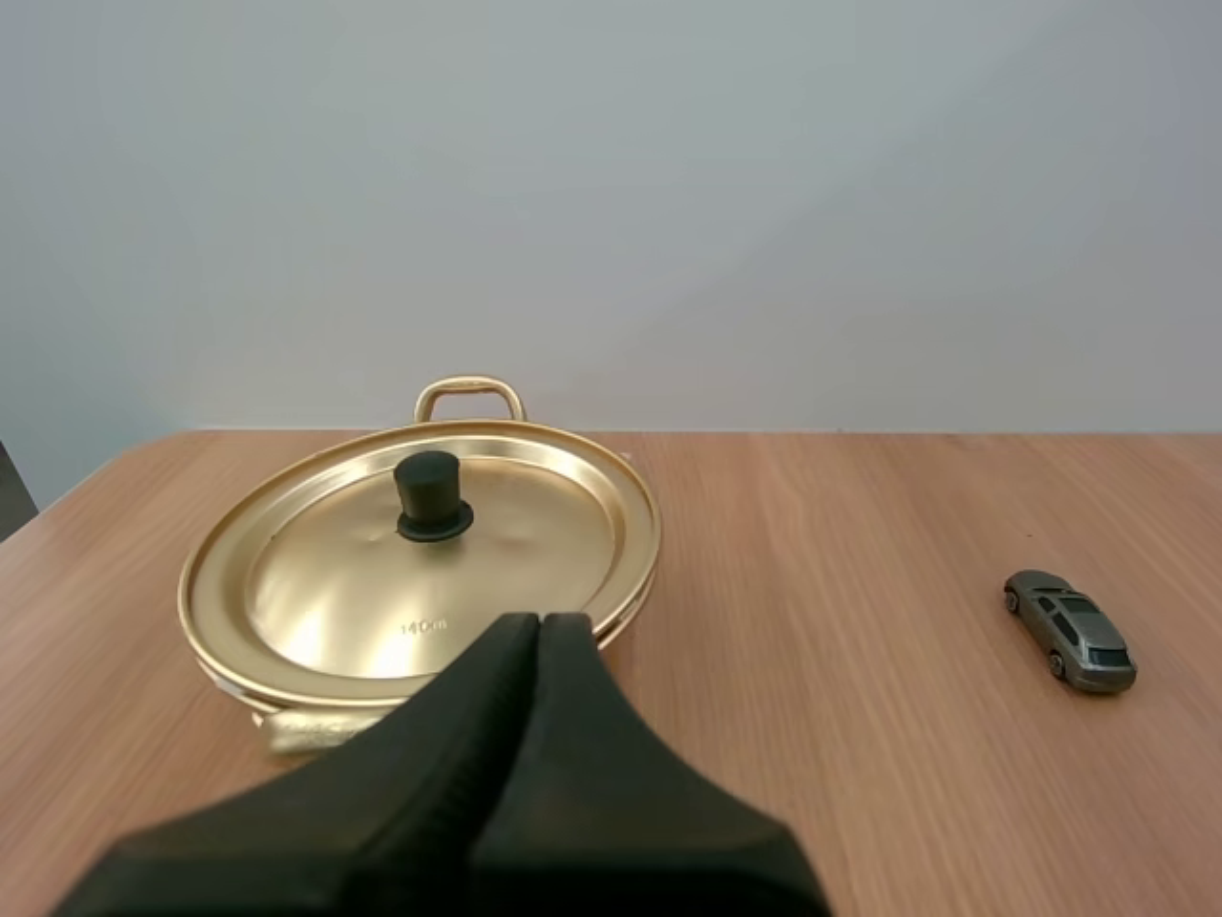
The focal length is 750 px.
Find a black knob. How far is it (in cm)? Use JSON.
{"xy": [434, 493], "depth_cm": 25.6}
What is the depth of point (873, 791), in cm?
26.1
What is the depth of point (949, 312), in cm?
45.8
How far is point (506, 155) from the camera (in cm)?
41.8
